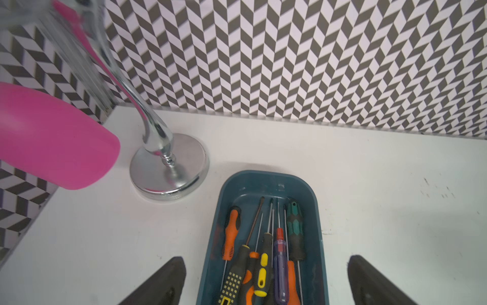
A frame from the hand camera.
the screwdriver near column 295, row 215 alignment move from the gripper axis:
right: 2.8in, then down: 5.3in
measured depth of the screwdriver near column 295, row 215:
12.3in
